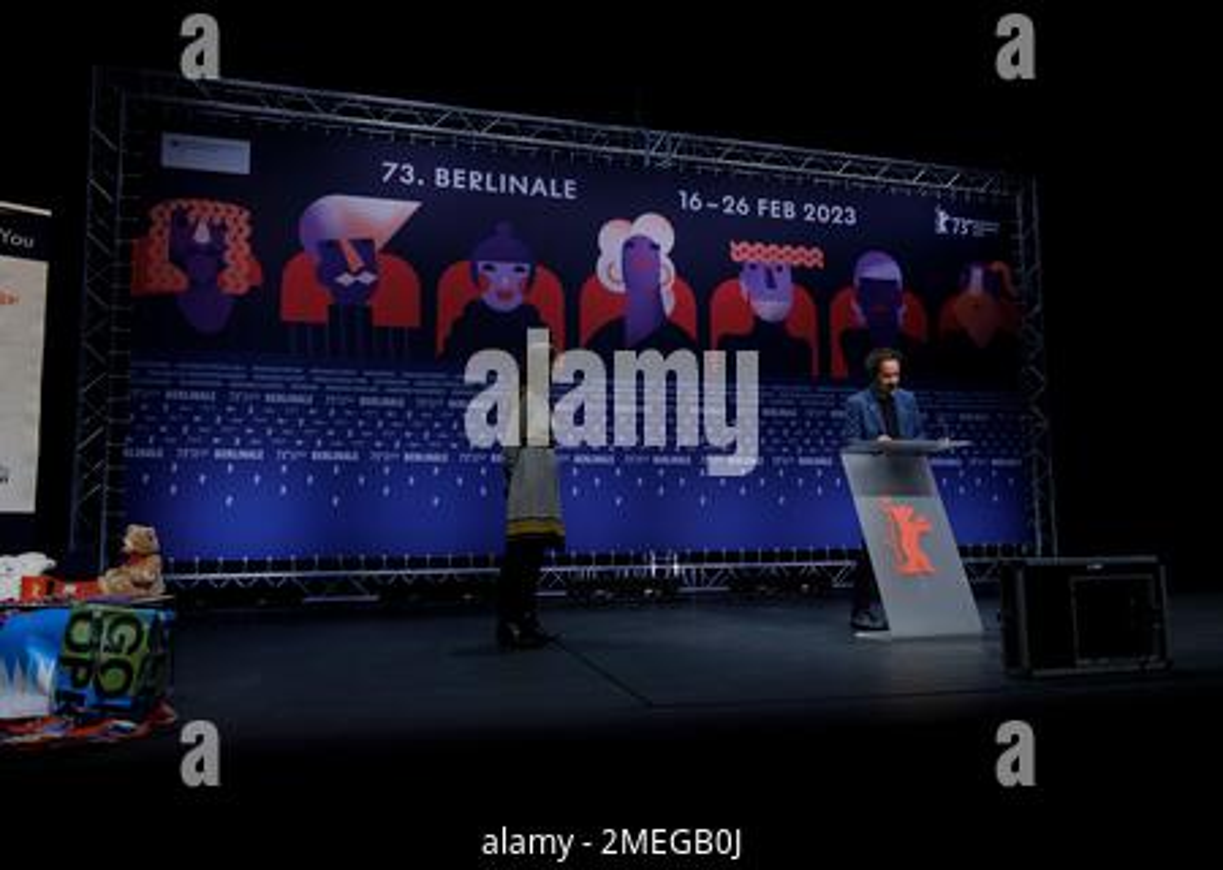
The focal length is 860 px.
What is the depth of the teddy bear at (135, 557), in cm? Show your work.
Edge pixels: (131, 524), (131, 598)
True size ≈ 29.1 cm
Size in the image = 598 - 524 = 74 px
Depth = focal length · true size / size in the image = 860 · 29.1 / 74 = 338.2 cm
